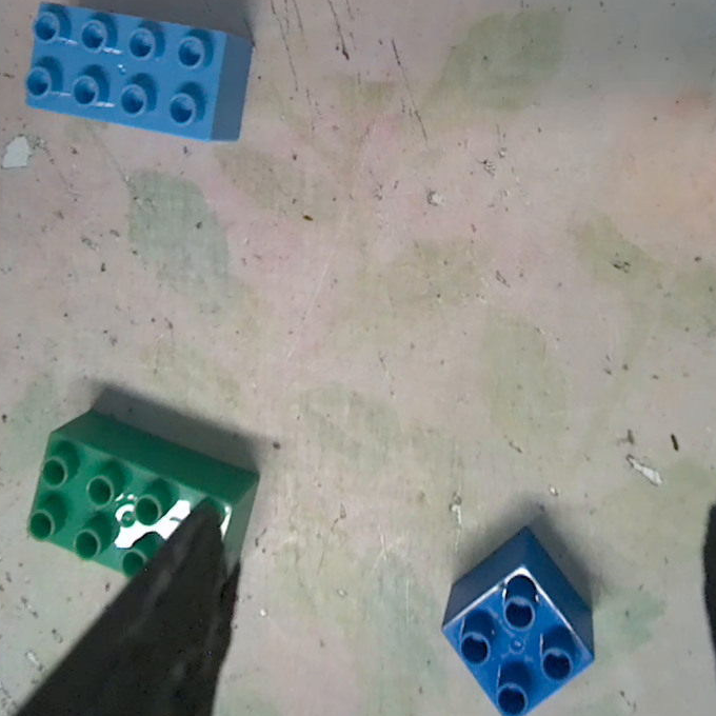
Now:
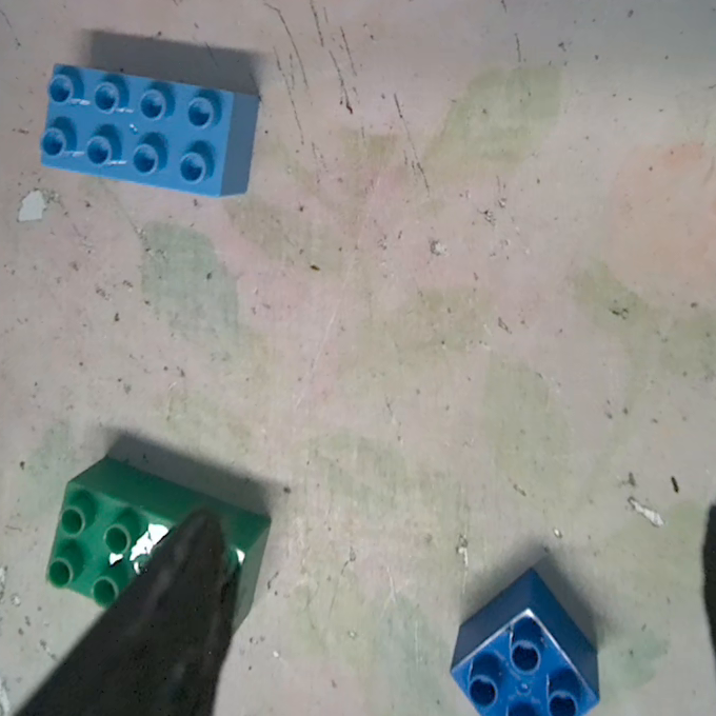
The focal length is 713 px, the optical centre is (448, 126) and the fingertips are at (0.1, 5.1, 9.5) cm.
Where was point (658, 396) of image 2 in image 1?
[659, 352]
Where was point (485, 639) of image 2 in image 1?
[478, 596]
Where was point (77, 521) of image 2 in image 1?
[59, 472]
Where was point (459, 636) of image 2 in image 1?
[451, 594]
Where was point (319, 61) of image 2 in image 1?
[315, 5]
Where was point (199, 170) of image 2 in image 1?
[189, 111]
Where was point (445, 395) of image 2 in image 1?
[440, 349]
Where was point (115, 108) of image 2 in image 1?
[102, 48]
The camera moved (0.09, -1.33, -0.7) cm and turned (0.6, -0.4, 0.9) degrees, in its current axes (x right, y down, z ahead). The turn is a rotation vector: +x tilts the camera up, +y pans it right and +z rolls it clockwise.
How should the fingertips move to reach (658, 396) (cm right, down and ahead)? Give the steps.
Match in image 1: (659, 352)
Lens distortion: small, but non-square pixels can throw off triangulation
Depth by eye ≈ 22.2 cm
Right of the camera ≈ 6.5 cm
Down from the camera ≈ 7.8 cm
Offset = (right, down, depth) - fingertips = (6.5, 7.8, 22.2) - (0.1, 5.1, 9.5) = (6.4, 2.7, 12.7) cm
Between the fingers? no
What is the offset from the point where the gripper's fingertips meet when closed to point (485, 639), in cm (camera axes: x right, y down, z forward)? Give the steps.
Match in image 1: (478, 596)
Lens distortion: small, but non-square pixels can throw off triangulation
Depth by eye ≈ 20.9 cm
Right of the camera ≈ 1.1 cm
Down from the camera ≈ 14.0 cm
Offset = (right, down, depth) - fingertips = (1.1, 14.0, 20.9) - (0.1, 5.1, 9.5) = (1.0, 8.9, 11.4) cm
Between the fingers? no
